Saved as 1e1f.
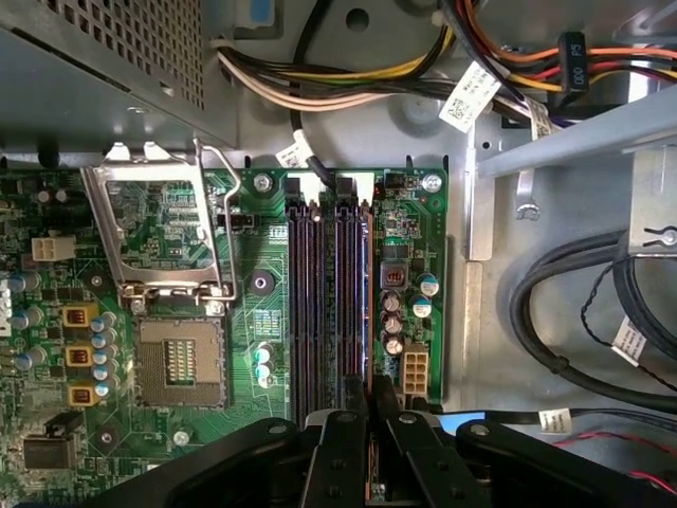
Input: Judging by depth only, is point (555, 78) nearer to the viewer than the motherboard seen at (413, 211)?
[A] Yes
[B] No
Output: A
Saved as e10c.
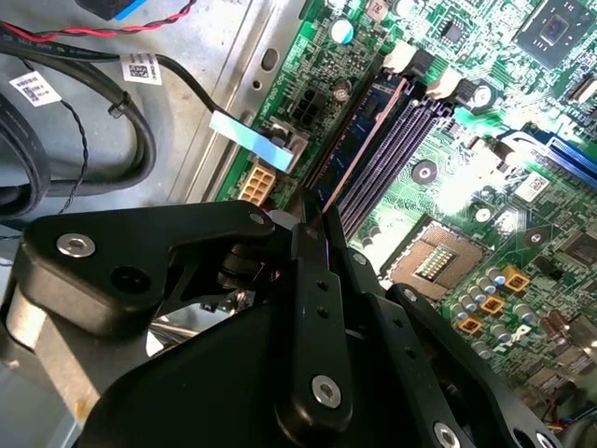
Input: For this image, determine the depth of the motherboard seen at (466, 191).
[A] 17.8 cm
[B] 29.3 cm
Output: A
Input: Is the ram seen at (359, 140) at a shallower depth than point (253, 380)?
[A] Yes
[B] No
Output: B
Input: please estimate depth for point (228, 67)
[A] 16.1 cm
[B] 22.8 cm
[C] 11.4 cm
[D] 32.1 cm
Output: A
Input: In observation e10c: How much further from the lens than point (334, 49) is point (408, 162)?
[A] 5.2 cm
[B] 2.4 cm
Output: B
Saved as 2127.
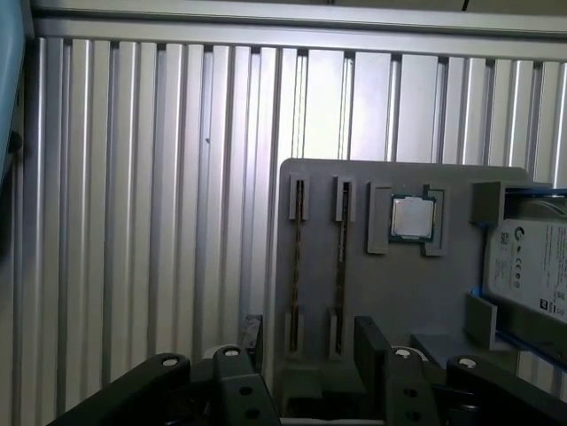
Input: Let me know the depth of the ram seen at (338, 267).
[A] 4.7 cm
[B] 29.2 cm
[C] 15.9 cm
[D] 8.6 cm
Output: B
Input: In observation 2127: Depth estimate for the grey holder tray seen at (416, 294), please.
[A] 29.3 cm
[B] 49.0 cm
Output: A
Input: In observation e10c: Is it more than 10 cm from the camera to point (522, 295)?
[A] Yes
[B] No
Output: A
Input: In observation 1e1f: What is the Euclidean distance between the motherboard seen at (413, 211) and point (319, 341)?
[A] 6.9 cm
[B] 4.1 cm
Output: A
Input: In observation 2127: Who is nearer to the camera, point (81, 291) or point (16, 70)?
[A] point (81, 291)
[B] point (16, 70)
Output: B
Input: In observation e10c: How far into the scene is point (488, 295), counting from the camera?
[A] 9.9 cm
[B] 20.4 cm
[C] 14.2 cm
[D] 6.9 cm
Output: B
